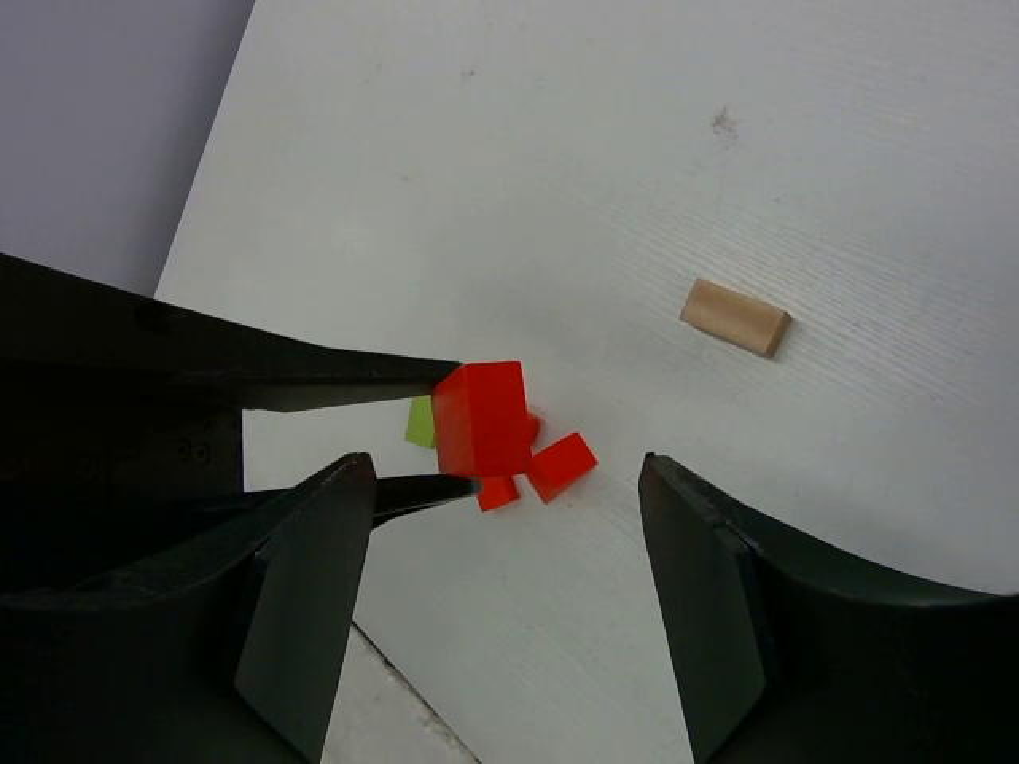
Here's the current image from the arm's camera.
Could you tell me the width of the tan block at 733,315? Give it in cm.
2.5 centimetres

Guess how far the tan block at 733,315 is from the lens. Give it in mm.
328 millimetres

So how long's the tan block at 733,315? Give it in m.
0.052 metres

